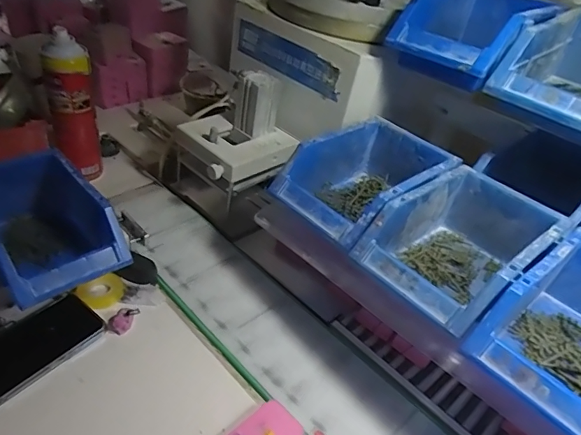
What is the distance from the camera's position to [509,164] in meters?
0.613

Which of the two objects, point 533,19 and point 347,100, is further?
point 347,100

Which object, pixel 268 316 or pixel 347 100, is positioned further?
pixel 347 100

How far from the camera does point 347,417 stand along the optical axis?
0.444 meters

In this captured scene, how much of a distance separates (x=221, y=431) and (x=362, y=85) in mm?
435

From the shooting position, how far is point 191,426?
41.2 cm

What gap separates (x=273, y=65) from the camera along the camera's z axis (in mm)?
663

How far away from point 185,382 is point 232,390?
49 mm

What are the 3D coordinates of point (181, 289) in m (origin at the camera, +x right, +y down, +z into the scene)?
(-0.132, 0.087, 0.531)

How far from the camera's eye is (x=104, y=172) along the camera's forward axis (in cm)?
73.2

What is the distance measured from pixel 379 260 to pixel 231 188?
0.248 meters

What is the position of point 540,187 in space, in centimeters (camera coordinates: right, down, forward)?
(31.2, -3.6, 61.0)

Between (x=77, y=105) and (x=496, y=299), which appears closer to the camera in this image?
(x=496, y=299)

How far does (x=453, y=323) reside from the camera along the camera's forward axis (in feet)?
1.259

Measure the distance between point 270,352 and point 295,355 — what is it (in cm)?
2.7

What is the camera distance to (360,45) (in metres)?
0.589

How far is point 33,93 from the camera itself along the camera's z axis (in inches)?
25.38

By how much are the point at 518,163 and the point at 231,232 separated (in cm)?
38.1

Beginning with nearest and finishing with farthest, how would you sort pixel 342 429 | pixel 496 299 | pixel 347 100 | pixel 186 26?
pixel 496 299 → pixel 342 429 → pixel 347 100 → pixel 186 26

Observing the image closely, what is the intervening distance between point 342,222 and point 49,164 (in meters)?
0.351

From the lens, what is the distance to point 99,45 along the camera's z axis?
78.7cm

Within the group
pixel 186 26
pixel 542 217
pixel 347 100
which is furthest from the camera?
pixel 186 26

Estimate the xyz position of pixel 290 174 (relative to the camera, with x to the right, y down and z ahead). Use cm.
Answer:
(-0.1, -4.7, 50.3)
